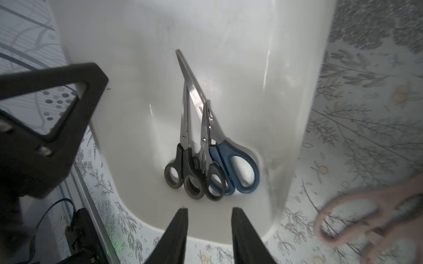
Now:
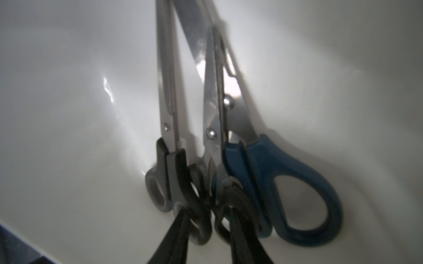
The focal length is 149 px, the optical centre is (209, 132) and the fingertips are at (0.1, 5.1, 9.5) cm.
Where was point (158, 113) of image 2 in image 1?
[179, 132]
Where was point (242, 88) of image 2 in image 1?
[215, 122]
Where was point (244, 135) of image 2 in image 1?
[217, 140]
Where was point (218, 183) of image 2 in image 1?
[206, 165]
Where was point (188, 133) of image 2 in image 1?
[192, 141]
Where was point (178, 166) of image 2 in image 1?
[189, 156]
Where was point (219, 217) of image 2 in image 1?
[207, 183]
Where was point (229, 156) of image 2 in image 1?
[211, 150]
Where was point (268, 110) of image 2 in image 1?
[225, 130]
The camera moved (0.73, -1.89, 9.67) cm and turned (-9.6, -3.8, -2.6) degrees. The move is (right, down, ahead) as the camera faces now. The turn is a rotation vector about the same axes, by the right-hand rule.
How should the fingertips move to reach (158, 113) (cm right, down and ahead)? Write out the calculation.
Match in image 1: (179, 132)
Lens distortion: small
Without the rotation = (179, 132) rotated by (9.6, 3.8, 2.6) degrees = (189, 106)
Disparity in x = 189 - 158 = 31 px
Pixels from centre = 189 - 209 = -20 px
Depth = (focal length · move right - pixels from centre · move ahead) / disparity = (149 · 0.73 - (-20) · 9.67) / 31 = (108.77 - (-193.4)) / 31 = 302.17 / 31 = 9.7 cm
Right of the camera ≈ -3.4 cm
Down from the camera ≈ -1.1 cm
From the fingertips = (right, down, depth) - fingertips = (-3.4, -1.1, 9.7) - (0.1, 5.1, 9.5) = (-3.5, -6.2, 0.2) cm
Between the fingers? no
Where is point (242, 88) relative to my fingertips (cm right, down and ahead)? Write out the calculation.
Match in image 1: (215, 122)
Lens distortion: small, but non-square pixels can throw off triangulation
Depth by eye ≈ 7.5 cm
Right of the camera = (x - centre x) · depth / focal length = (242 - 209) · 7.5 / 149 = 1.7 cm
Down from the camera = (y - centre y) · depth / focal length = (88 - 132) · 7.5 / 149 = -2.2 cm
From the fingertips = (right, down, depth) - fingertips = (1.7, -2.2, 7.5) - (0.1, 5.1, 9.5) = (1.6, -7.3, -2.0) cm
Between the fingers? no
